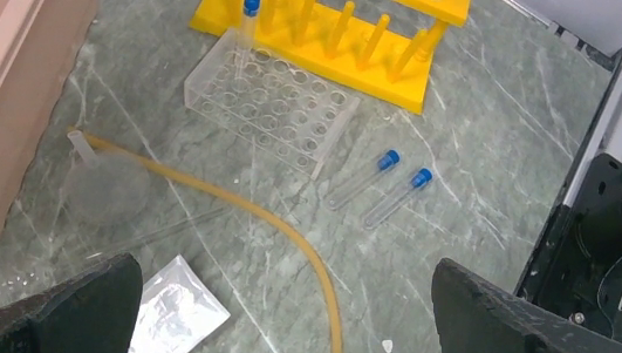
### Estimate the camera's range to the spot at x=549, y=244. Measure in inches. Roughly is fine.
around 18 inches

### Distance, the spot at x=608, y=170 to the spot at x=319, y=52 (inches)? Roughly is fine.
around 12 inches

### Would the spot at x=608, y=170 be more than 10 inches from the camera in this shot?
yes

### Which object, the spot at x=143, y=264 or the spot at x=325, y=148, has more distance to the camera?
the spot at x=325, y=148

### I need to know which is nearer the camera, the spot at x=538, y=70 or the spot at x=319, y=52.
the spot at x=319, y=52

